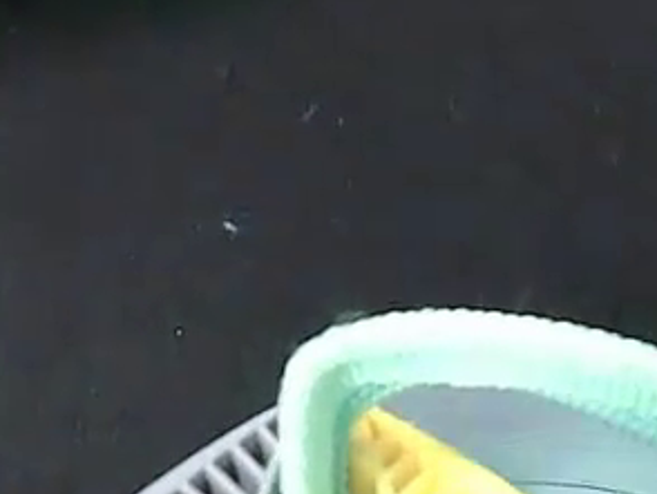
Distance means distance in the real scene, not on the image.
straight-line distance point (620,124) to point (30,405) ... 0.178 m.
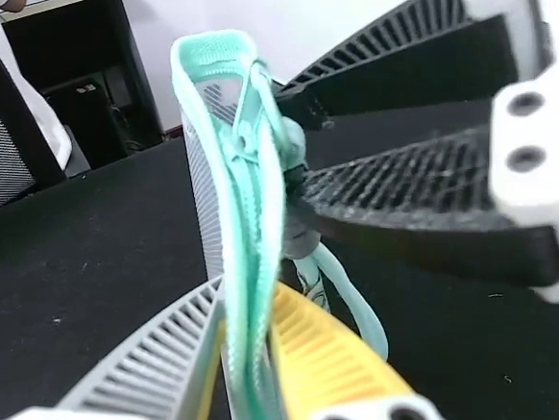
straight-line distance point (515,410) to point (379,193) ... 0.233 m.
